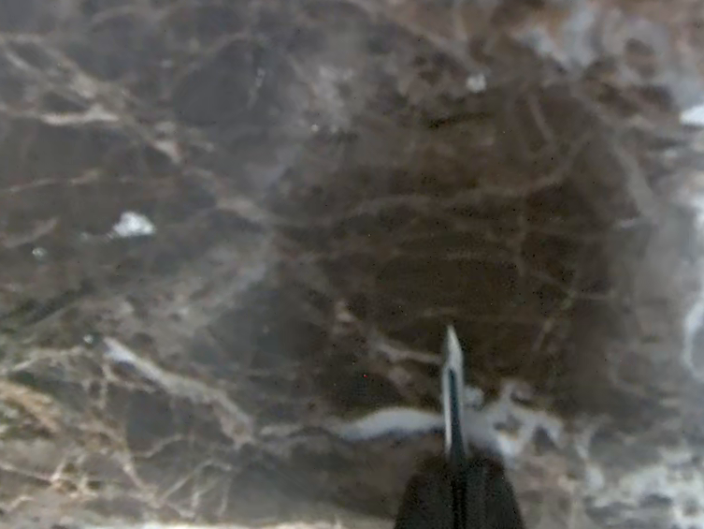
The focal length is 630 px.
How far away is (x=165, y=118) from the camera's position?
8.0 cm

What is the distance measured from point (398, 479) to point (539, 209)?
4.9cm

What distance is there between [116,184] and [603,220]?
2.41 inches

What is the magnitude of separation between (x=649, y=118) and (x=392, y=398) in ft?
0.170

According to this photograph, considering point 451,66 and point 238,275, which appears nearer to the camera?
point 451,66

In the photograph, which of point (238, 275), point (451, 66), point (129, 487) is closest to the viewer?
point (451, 66)

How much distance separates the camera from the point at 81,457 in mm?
117

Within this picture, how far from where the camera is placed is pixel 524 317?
0.082 meters

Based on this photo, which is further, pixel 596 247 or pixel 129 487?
pixel 129 487

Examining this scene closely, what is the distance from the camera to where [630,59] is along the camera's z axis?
0.200ft

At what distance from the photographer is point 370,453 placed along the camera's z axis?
0.333 ft

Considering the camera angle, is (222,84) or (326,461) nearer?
(222,84)

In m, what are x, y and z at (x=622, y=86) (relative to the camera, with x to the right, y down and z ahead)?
(0.029, -0.018, 0.063)

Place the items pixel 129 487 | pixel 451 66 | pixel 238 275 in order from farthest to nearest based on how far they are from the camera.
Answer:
pixel 129 487 > pixel 238 275 > pixel 451 66

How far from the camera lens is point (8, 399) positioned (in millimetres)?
113

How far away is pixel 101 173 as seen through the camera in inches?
3.40

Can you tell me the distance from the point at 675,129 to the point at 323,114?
40mm

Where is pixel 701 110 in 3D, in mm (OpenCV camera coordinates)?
(38, -15, 62)

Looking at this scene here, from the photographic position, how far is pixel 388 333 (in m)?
0.089

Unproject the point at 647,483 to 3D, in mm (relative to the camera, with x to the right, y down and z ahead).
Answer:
(43, 30, 92)

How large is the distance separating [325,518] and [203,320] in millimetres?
38

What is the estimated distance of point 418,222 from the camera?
78mm

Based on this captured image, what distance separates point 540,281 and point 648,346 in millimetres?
17
